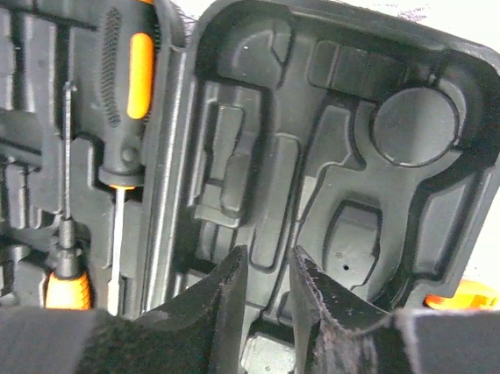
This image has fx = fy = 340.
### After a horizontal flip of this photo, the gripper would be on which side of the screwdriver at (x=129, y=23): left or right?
left

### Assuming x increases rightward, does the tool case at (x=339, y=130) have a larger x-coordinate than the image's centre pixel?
yes

